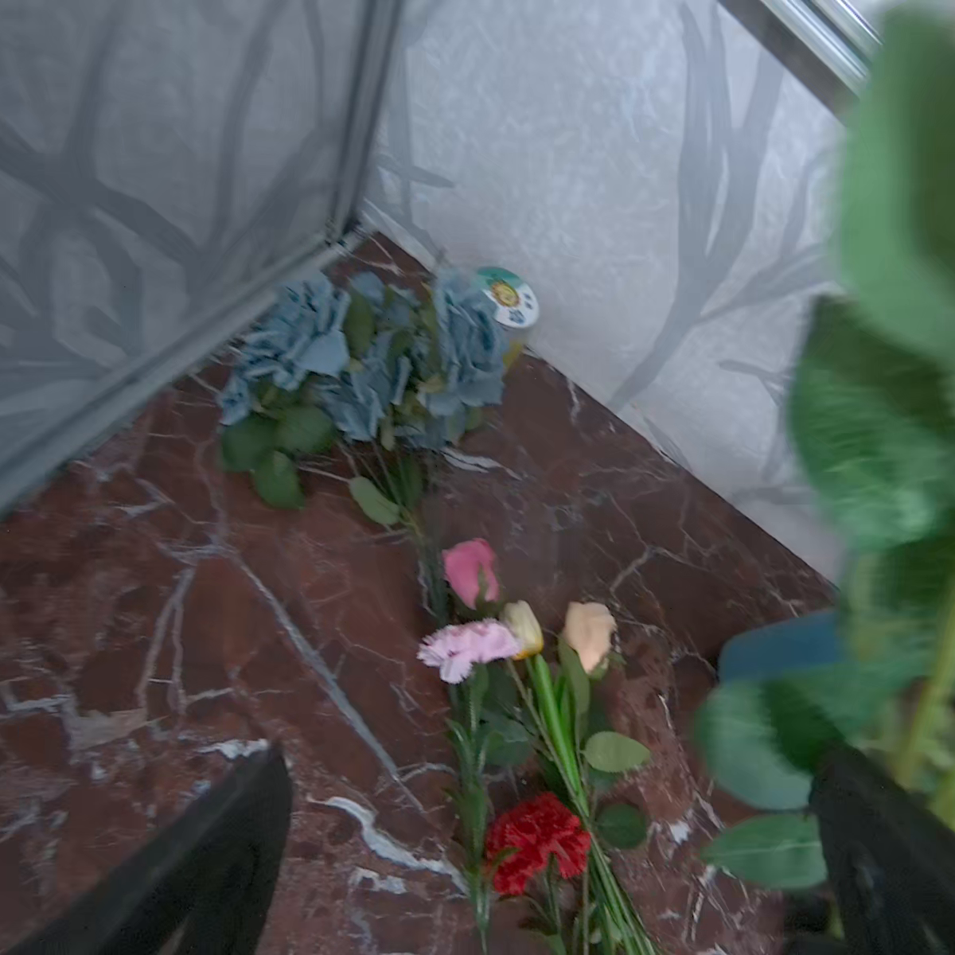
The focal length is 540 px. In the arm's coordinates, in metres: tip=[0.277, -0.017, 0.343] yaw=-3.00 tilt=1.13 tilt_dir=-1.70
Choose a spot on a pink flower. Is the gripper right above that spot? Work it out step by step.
Pink flower: at (466, 645)
Going straight down, the gripper lands at: (293, 833)
Gap right in the picture ≈ 0.078 m
Gap up in the picture ≈ 0.104 m
Picture right, in the arm's axes = (cos(yaw), sin(yaw)) = (cos(-3.00), sin(-3.00)) = (-0.990, -0.141)
Picture up, in the arm's axes = (-sin(yaw), cos(yaw)) = (0.141, -0.990)
Move = gap right × picture right + gap up × picture up = 0.078 × (-0.990, -0.141) + 0.104 × (0.141, -0.990) = (-0.063, -0.114) m
New position = tip + move = (0.277, -0.017) + (-0.063, -0.114) = (0.214, -0.131) m
Distance to move = √((-0.063)² + (-0.114)²) = 0.130 m
Lined up (within 0.02 m)? 0.130 ≥ 0.02, so no
